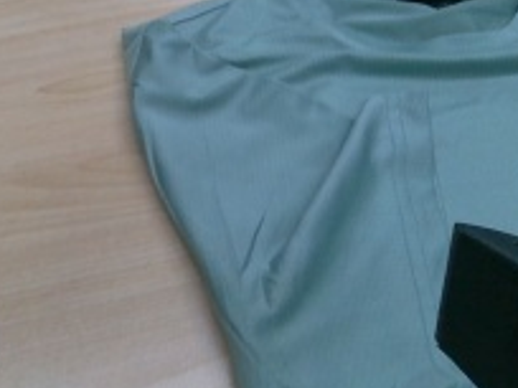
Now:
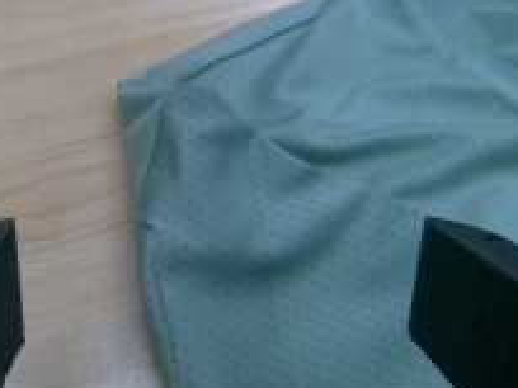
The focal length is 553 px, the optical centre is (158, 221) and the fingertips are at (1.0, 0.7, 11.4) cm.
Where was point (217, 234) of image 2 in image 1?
[169, 87]
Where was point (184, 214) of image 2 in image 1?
[153, 78]
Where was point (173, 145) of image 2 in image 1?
[149, 49]
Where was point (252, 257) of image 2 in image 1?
[185, 98]
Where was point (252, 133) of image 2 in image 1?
[189, 45]
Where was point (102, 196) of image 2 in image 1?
[112, 83]
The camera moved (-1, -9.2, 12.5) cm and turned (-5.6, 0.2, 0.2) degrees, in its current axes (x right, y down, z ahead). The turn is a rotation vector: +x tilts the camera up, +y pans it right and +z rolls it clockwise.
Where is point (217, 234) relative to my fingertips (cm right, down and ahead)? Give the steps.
Match in image 1: (169, 87)
Lens distortion: small
Without the rotation = (169, 87) rotated by (5.6, -0.2, -0.2) degrees = (167, 28)
Shift in y = 28 - 234 = -206 px
Pixels from centre = 28 - 221 = -193 px
Depth = (focal length × move down - pixels from centre × move ahead) / shift = (553 × (-9.2) - (-193) × 12.5) / (-206) = (-5087.6 - (-2412.5)) / (-206) = -2675.1 / (-206) = 13.0 cm
Right of the camera = (x - centre x) × depth / focal length = (217 - 158) × 13.0 / 553 = 1.4 cm
Down from the camera = (y - centre y) × depth / focal length = (234 - 221) × 13.0 / 553 = 0.3 cm
From the fingertips = (right, down, depth) - fingertips = (1.4, 0.3, 13.0) - (1.0, 0.7, 11.4) = (0.4, -0.4, 1.6) cm
Between the fingers? no
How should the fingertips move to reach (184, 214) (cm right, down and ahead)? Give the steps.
Match in image 1: (153, 78)
Lens distortion: small
Without the rotation = (153, 78) rotated by (5.6, -0.2, -0.2) degrees = (150, 19)
Shift in y = 19 - 214 = -195 px
Pixels from centre = 19 - 221 = -202 px
Depth = (focal length × move down - pixels from centre × move ahead) / shift = (553 × (-9.2) - (-202) × 12.5) / (-195) = (-5087.6 - (-2525)) / (-195) = -2562.6 / (-195) = 13.1 cm
Right of the camera = (x - centre x) × depth / focal length = (184 - 158) × 13.1 / 553 = 0.6 cm
Down from the camera = (y - centre y) × depth / focal length = (214 - 221) × 13.1 / 553 = -0.2 cm
From the fingertips = (right, down, depth) - fingertips = (0.6, -0.2, 13.1) - (1.0, 0.7, 11.4) = (-0.4, -0.9, 1.7) cm
Between the fingers? no
